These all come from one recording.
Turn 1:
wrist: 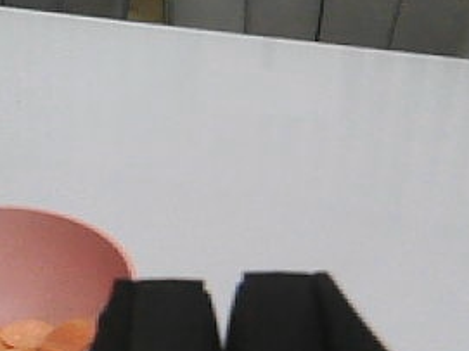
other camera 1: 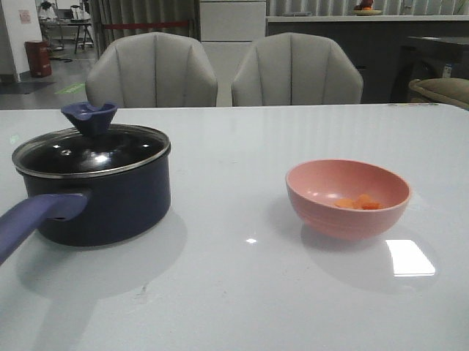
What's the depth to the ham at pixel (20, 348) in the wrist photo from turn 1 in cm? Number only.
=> 39
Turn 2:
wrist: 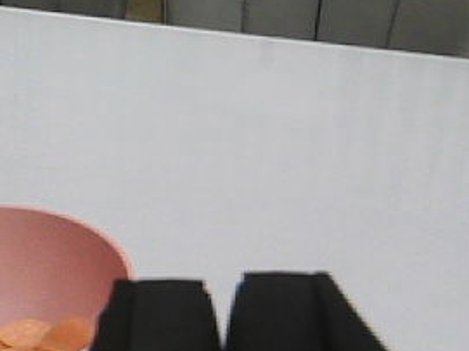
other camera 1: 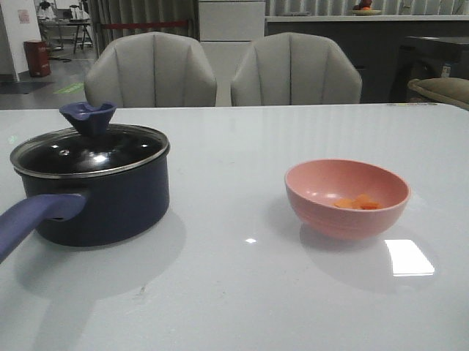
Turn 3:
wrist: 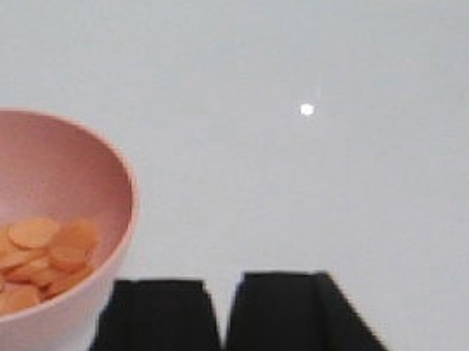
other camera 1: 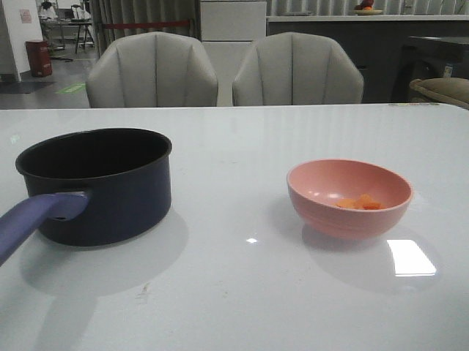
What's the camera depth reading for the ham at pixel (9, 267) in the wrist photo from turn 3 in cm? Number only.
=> 39
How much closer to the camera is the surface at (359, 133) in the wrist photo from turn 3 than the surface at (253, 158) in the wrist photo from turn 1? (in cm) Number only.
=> 12
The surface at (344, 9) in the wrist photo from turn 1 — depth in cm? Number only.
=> 133
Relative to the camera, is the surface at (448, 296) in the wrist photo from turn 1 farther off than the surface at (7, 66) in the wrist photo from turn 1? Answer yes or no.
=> No.
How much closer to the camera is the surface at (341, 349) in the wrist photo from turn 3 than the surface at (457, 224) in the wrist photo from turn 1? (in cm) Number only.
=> 47
